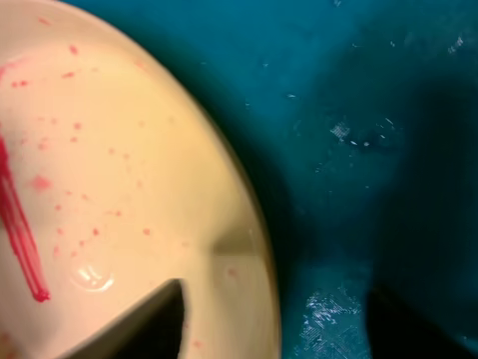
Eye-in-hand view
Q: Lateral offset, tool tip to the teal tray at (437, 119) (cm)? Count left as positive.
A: -4.1
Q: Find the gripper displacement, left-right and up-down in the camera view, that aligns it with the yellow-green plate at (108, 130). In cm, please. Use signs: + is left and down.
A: [5.7, -4.0]
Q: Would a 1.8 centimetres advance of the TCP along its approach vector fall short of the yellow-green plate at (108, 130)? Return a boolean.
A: True
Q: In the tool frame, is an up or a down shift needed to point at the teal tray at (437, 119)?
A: up
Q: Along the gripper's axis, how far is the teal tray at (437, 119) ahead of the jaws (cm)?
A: 0.7
